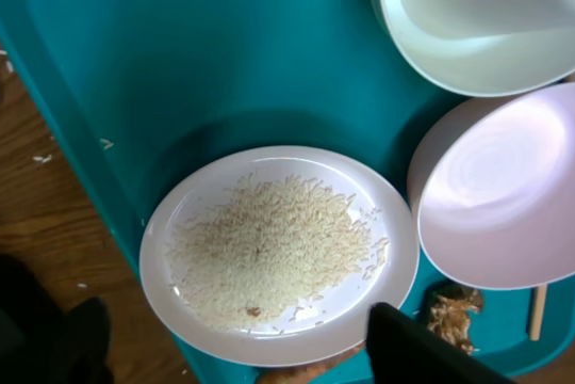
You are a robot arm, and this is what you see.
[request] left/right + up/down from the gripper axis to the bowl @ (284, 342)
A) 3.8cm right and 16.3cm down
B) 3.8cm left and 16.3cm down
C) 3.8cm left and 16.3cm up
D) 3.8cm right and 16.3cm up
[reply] A)
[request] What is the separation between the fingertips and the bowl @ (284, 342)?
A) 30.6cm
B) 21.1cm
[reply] B)
